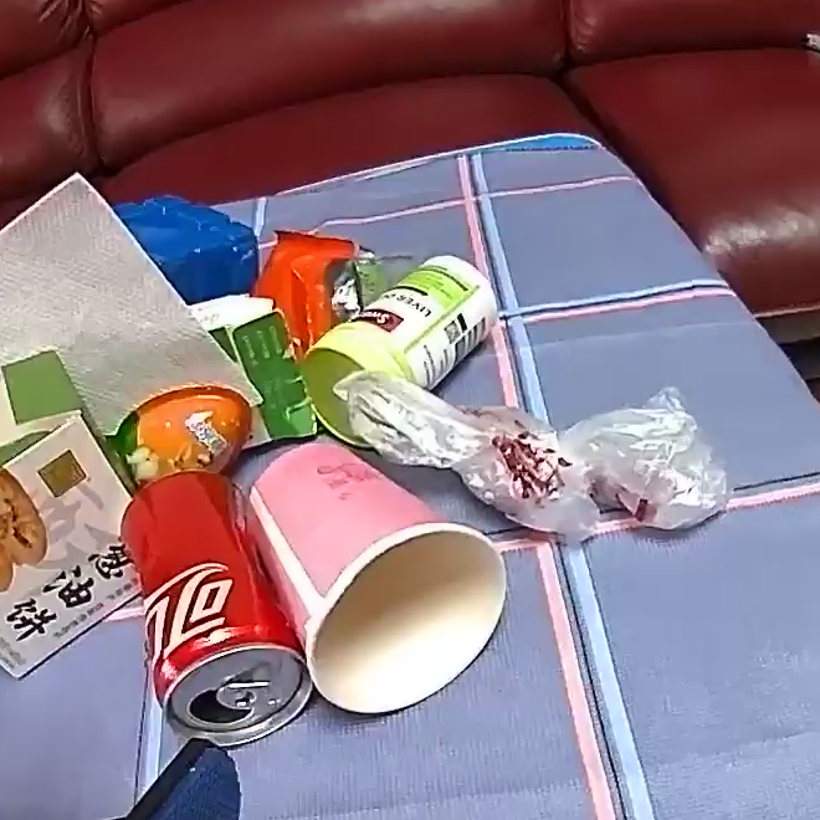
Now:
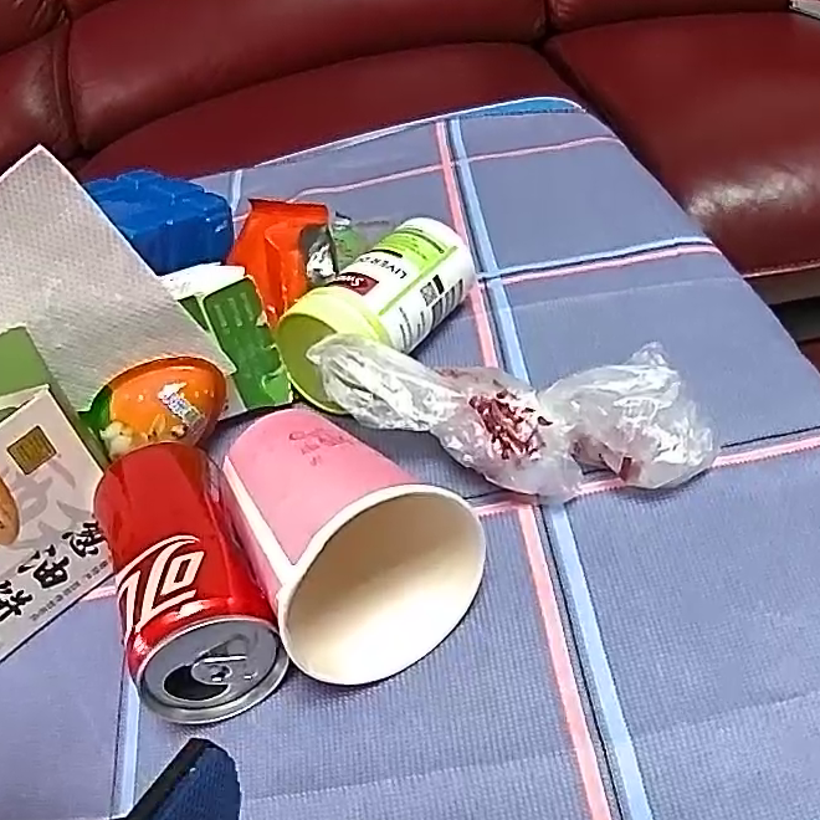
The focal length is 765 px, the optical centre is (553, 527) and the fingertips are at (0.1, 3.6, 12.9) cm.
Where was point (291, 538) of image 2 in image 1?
[319, 571]
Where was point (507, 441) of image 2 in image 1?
[528, 481]
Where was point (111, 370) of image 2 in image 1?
[139, 396]
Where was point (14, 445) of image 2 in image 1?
[45, 468]
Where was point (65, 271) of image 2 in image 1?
[97, 297]
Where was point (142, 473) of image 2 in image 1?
[170, 500]
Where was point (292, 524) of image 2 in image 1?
[320, 557]
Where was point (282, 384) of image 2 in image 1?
[306, 416]
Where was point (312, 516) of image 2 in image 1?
[340, 550]
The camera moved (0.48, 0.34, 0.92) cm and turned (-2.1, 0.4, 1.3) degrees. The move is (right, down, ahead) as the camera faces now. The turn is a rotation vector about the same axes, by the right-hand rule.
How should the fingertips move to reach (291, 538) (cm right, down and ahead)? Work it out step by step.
Same point in image 1: (319, 571)
Lens distortion: too large to triangulate
Estimated depth ≈ 21.4 cm
Right of the camera ≈ -7.6 cm
Down from the camera ≈ 0.3 cm
Offset = (right, down, depth) - fingertips = (-7.6, 0.3, 21.4) - (0.1, 3.6, 12.9) = (-7.7, -3.3, 8.5) cm
Would closing now pinch that exact spot? no
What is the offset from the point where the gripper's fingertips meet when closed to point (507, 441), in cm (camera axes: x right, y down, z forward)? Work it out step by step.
Same point in image 1: (528, 481)
Lens distortion: small
With the camera's turn undone = (528, 481) rotated by (2.1, -0.4, -1.3) degrees = (521, 453)
Shift in x = 521 - 507 = 14 px
Pixels from centre = 521 - 553 = -32 px
Depth = (focal length * move right - pixels from centre * move ahead) / shift = (765 * 0.48 - (-32) * 0.92) / 14 = (367.2 - (-29.44)) / 14 = 396.64 / 14 = 28.3 cm
Right of the camera = (x - centre x) * depth / focal length = (507 - 553) * 28.3 / 765 = -1.7 cm
Down from the camera = (y - centre y) * depth / focal length = (441 - 527) * 28.3 / 765 = -3.2 cm
Offset = (right, down, depth) - fingertips = (-1.7, -3.2, 28.3) - (0.1, 3.6, 12.9) = (-1.8, -6.8, 15.4) cm
Would closing now pinch that exact spot? no
